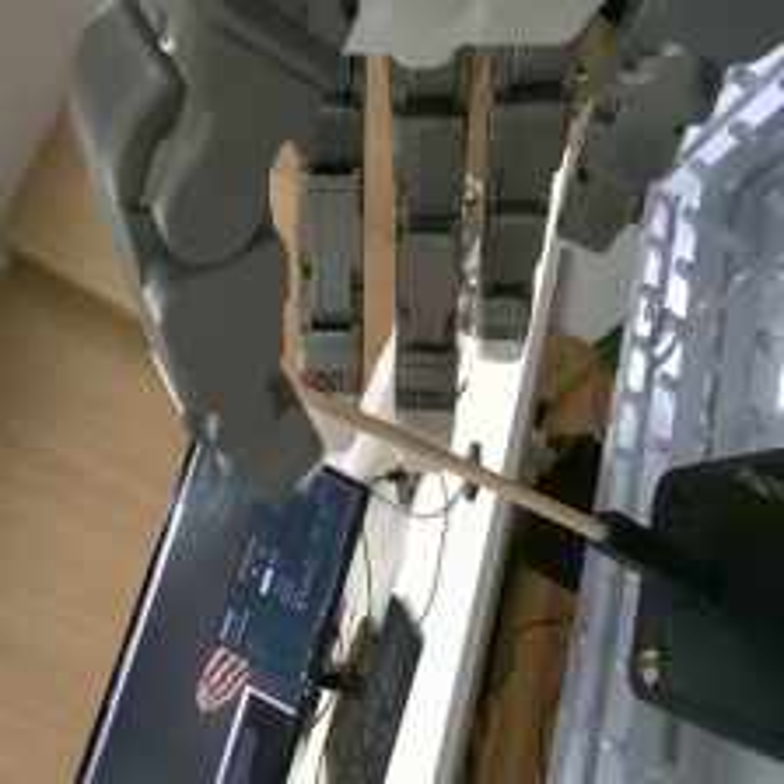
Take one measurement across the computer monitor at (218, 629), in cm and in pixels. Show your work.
True size ~ 32.8 cm
Opposite edges: (138, 602), (320, 665)
Apparent size = sqrt((320 - 138)**2 + (665 - 602)**2) = 193 px
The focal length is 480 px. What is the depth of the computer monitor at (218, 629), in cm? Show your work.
Depth = focal length * true size / apparent size = 480 * 32.8 / 193 = 81.6 cm
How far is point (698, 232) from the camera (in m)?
0.25
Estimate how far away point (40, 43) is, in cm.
223.3
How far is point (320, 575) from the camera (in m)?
0.84
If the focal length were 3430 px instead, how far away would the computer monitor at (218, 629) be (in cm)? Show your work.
Depth = focal length * true size / apparent size = 3430 * 32.8 / 193 = 582.9 cm
